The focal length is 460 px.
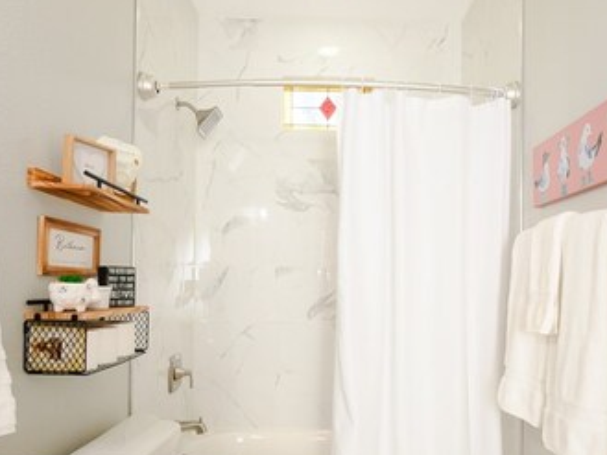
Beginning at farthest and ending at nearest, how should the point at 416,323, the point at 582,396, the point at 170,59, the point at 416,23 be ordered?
1. the point at 416,23
2. the point at 170,59
3. the point at 416,323
4. the point at 582,396

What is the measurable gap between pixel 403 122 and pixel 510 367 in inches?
36.3

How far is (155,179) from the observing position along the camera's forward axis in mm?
1906

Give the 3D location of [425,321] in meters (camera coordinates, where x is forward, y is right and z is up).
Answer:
(1.57, 0.43, -0.34)

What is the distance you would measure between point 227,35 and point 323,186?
94 cm

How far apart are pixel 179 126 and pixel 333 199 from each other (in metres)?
0.82

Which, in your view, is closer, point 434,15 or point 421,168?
point 421,168

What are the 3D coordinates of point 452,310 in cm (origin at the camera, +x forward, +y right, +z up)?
(156, 53, -30)

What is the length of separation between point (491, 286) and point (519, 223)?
12.1 inches

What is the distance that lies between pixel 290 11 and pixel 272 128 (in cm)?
59

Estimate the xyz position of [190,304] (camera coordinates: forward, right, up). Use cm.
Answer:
(233, -55, -40)

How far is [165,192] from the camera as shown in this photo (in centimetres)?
200

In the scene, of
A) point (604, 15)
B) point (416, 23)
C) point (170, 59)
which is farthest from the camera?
point (416, 23)

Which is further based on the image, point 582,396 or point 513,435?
point 513,435

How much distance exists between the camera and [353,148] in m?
1.68

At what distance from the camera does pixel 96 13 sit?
1.54 meters

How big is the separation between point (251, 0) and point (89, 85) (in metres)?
1.27

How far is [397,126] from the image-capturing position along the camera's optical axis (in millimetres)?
1688

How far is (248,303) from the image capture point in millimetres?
2413

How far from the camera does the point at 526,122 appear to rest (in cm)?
171

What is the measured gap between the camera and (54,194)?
1.25 metres

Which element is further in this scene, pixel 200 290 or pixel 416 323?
pixel 200 290

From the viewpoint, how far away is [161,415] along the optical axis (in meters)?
1.86
